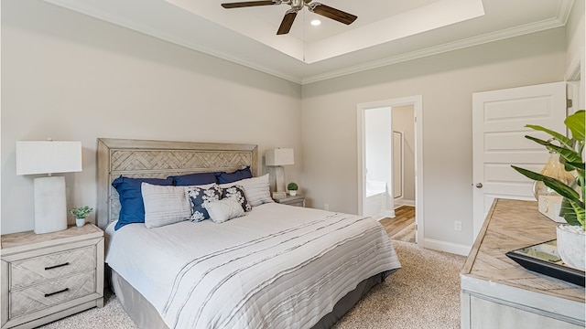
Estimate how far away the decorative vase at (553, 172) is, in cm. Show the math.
Endpoints: (536, 199), (571, 172)
Physical size ≈ 25.8 cm
Size in the image = sqrt((571 - 536)^2 + (199 - 172)^2) = 44 px
Focal length ≈ 270 px
Distance from the camera = focal length * physical size / size in the image = 270 * 25.8 / 44 = 158.3 cm
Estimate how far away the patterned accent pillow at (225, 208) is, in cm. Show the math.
Endpoints: (208, 214), (241, 203)
Physical size ≈ 33.8 cm
Size in the image = sqrt((241 - 208)^2 + (214 - 203)^2) = 35 px
Distance from the camera = focal length * physical size / size in the image = 270 * 33.8 / 35 = 260.7 cm
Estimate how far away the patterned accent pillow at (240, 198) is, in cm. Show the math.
Endpoints: (221, 190), (251, 207)
Physical size ≈ 38.6 cm
Size in the image = sqrt((251 - 221)^2 + (207 - 190)^2) = 34 px
Distance from the camera = focal length * physical size / size in the image = 270 * 38.6 / 34 = 306.5 cm
